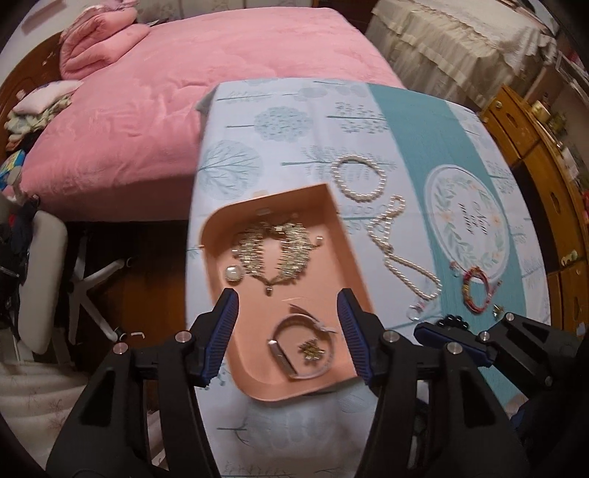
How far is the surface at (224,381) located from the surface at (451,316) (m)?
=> 0.263 m
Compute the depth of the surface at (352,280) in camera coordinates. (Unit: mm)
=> 205 mm
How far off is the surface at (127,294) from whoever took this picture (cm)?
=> 80.1 cm
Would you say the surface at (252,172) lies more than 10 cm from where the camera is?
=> Yes
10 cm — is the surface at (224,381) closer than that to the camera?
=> No
